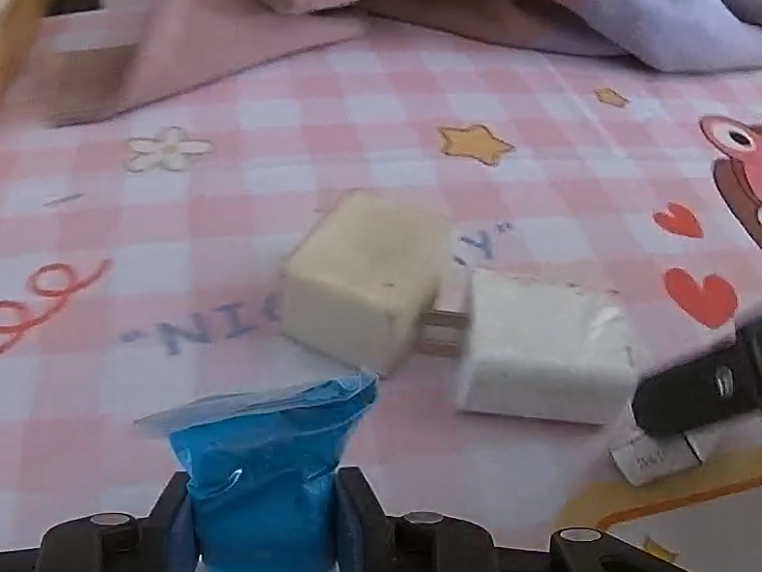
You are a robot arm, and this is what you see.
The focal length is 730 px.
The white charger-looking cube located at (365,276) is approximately 4.5 cm in width.
